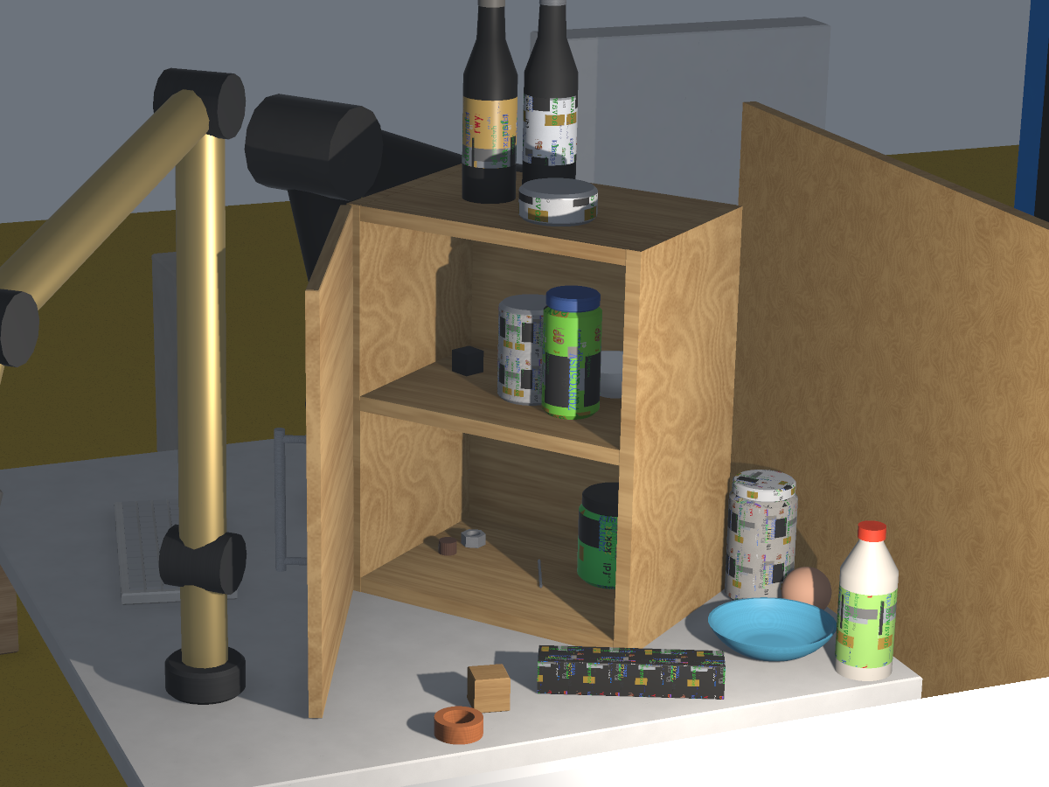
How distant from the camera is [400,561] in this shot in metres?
2.953

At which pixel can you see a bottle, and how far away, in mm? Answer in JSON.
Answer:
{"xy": [866, 608], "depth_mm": 2674}

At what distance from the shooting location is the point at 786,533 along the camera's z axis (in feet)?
9.389

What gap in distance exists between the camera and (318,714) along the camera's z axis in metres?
2.580

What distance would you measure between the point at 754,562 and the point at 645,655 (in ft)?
0.845

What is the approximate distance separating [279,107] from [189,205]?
469mm

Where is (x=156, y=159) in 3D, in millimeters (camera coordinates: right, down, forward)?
(-341, -217, 2349)

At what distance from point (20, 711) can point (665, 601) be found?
62.08 inches

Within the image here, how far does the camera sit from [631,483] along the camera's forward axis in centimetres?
268.1

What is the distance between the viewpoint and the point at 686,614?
285.8 centimetres

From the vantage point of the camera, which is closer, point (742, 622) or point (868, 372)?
point (742, 622)

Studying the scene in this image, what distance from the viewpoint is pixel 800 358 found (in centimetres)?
347.1

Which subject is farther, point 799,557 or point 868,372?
point 799,557

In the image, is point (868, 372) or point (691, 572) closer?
point (691, 572)

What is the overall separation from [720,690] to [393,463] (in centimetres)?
50.7

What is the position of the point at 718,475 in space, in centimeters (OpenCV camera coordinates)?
(21.9, 9.2, 286.6)

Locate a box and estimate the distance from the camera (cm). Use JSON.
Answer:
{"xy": [631, 672], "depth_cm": 264.2}

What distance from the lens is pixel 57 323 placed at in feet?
19.922

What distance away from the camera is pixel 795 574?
2.847 m
